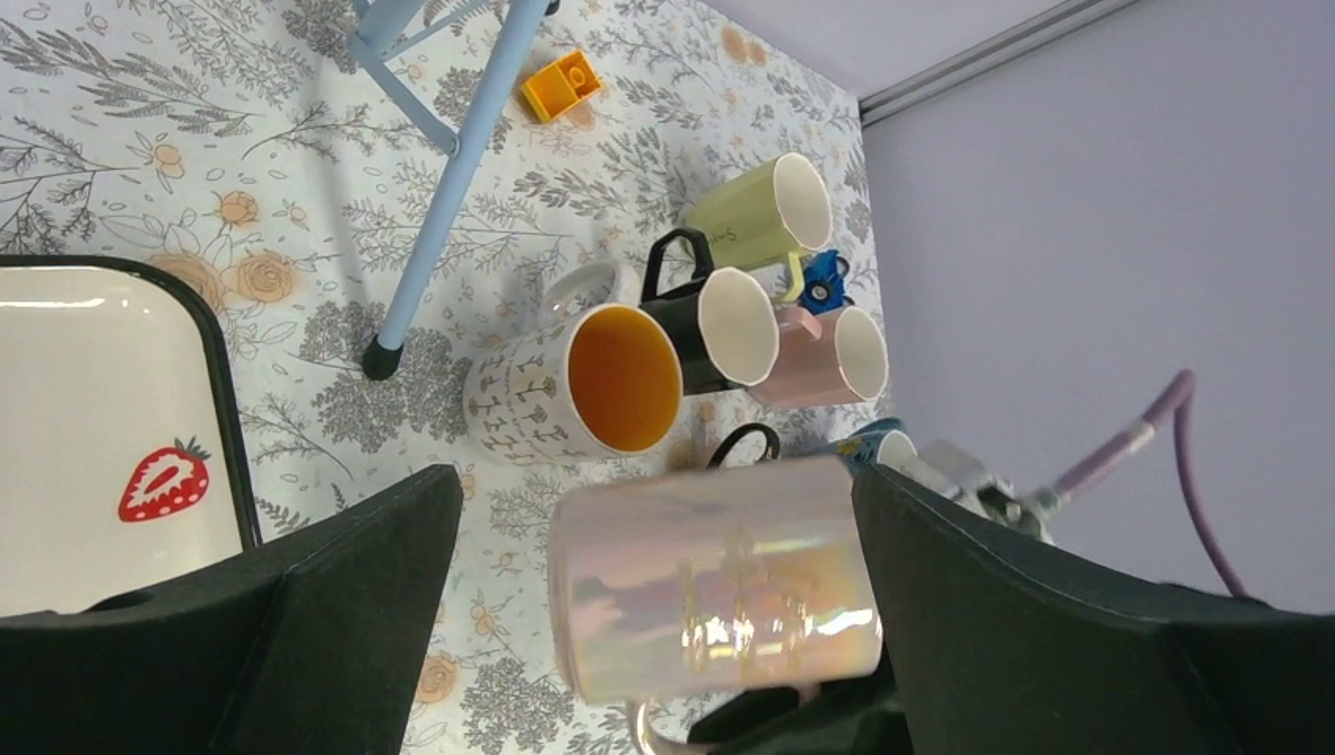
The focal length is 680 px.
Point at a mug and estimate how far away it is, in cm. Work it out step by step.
Position in the image: (762, 216)
Endpoints: (719, 186), (822, 246)
Apparent span = sqrt((822 - 719)**2 + (246 - 186)**2) = 119 px
True span ~ 10.0 cm
Distance from the camera = focal length * true span / apparent span = 680 * 10.0 / 119 = 57.1 cm
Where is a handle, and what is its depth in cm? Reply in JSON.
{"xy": [688, 235], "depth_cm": 47.0}
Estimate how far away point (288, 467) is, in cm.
36.2
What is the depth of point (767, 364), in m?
0.48
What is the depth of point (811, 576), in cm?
23.2
